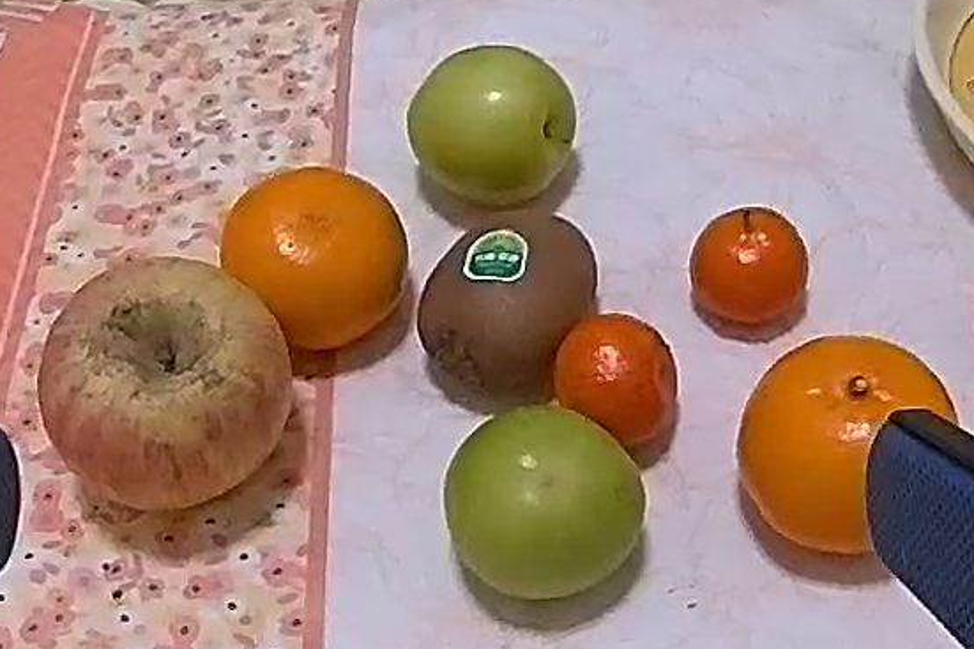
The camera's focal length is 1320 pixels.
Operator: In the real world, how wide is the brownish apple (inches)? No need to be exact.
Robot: The brownish apple is approximately 3 inches in width.
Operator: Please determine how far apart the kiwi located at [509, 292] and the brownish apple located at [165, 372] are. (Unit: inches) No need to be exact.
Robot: The actual distance between the kiwi located at [509, 292] and the brownish apple located at [165, 372] is close to 4 inches.
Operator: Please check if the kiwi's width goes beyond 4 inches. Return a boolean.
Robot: False
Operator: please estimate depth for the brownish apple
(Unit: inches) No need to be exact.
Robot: Relative to the camera, the brownish apple sits at a depth of 14 inches.
